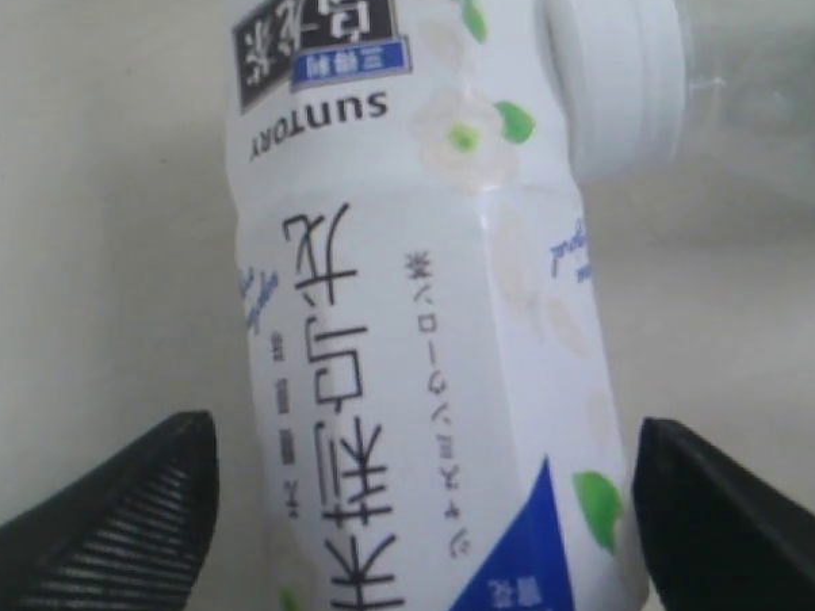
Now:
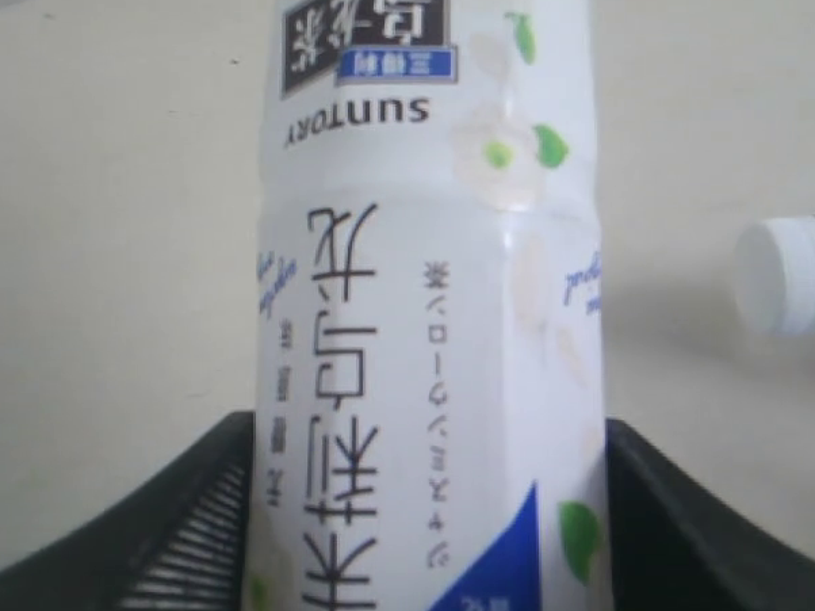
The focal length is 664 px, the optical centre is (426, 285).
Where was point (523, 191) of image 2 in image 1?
moved
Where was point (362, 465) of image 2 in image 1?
moved
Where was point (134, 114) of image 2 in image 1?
out of view
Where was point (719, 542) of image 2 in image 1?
on the gripper
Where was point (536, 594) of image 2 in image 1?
moved
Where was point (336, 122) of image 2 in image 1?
moved
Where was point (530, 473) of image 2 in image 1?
moved
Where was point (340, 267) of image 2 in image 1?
moved
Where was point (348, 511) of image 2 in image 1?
moved
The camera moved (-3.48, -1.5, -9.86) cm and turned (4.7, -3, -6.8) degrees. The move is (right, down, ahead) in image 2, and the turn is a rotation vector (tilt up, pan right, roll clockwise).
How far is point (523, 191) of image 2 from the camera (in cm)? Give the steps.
In image 1: it moved, so can't triangulate
Estimated depth ≈ 10.3 cm
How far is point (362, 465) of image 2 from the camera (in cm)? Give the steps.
In image 1: it moved, so can't triangulate
Estimated depth ≈ 9.3 cm
